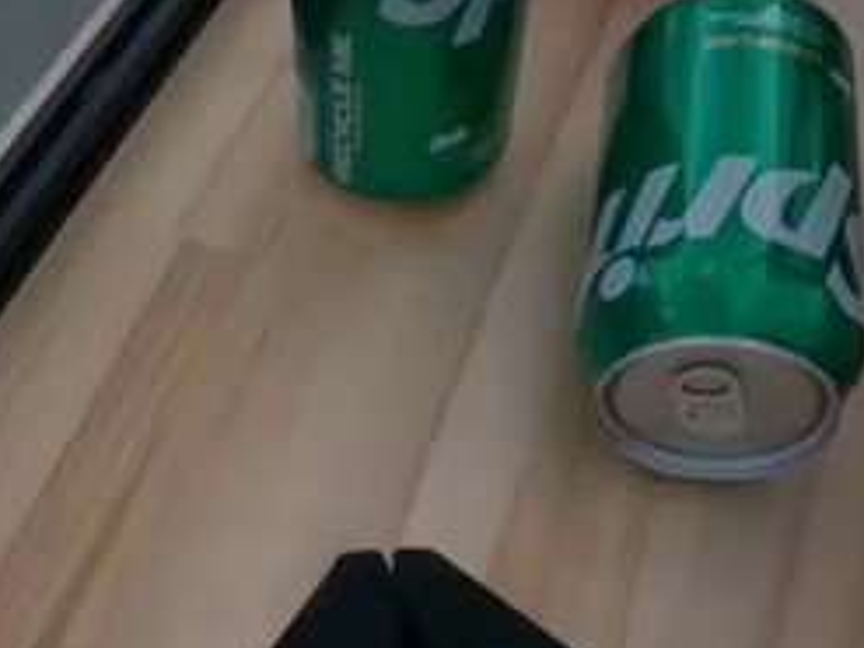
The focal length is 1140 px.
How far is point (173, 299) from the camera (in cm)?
33.2
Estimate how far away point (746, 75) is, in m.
0.276
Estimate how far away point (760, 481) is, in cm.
28.8
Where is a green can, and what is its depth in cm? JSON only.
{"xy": [725, 324], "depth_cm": 24.4}
